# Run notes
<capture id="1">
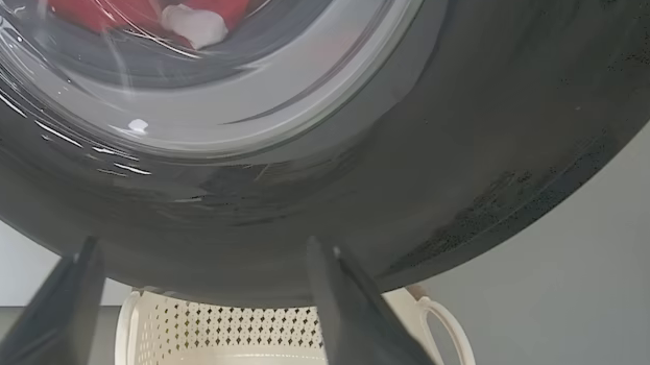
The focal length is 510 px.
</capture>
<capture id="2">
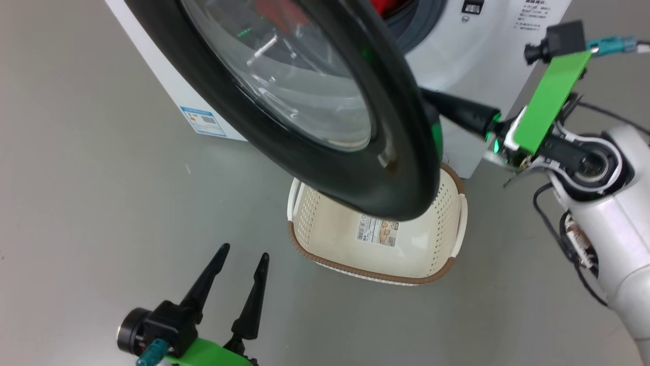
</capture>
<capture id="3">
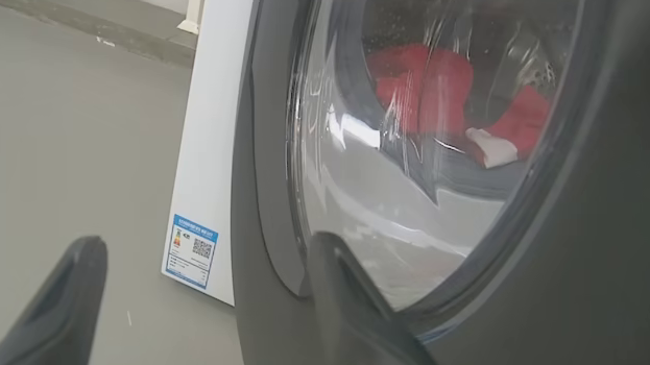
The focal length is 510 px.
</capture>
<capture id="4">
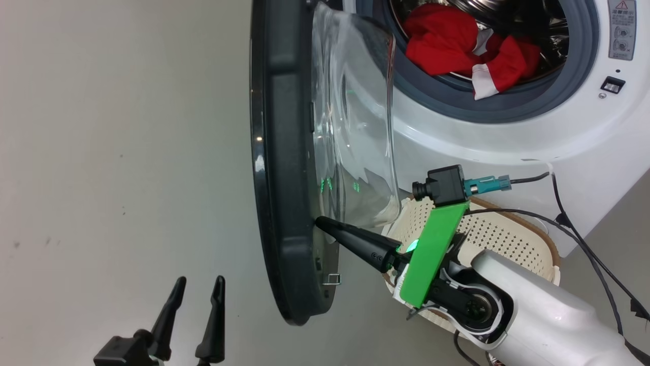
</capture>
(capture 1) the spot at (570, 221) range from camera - 96.8 cm.
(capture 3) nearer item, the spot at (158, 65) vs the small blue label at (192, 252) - The small blue label at (192, 252).
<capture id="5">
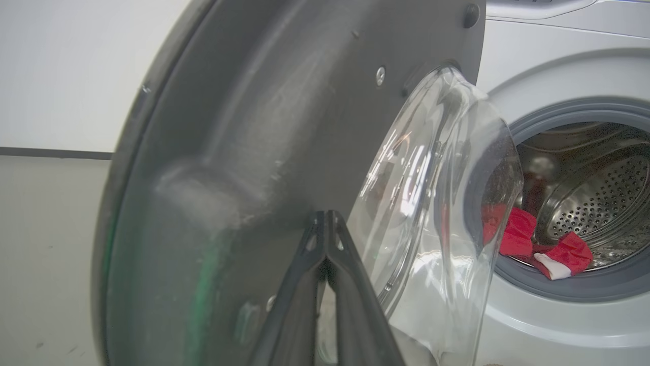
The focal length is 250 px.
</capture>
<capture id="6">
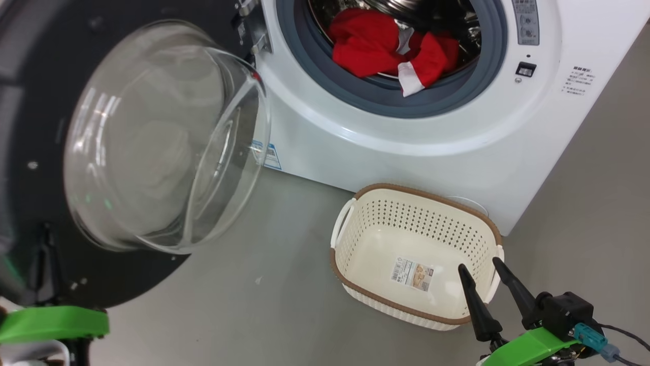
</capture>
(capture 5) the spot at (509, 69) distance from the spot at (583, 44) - 8.9 cm.
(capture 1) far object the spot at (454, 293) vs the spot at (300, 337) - The spot at (454, 293).
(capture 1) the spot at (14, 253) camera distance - 47.4 cm.
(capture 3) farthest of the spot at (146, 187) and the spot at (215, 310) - The spot at (146, 187).
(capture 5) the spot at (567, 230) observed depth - 49.0 cm.
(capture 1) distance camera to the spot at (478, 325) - 72.8 cm.
